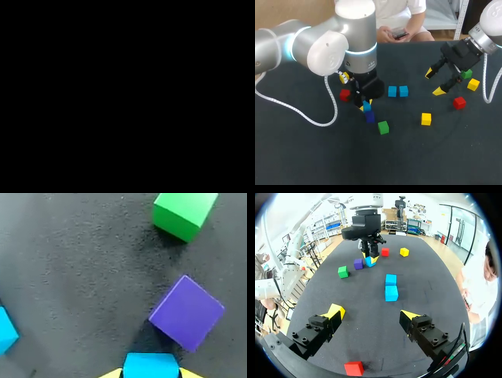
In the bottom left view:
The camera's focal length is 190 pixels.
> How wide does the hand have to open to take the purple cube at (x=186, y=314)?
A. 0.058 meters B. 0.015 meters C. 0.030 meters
C.
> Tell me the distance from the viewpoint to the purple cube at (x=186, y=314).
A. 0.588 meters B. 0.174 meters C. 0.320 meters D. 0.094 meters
D.
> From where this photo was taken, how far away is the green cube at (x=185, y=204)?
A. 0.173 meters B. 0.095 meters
B.
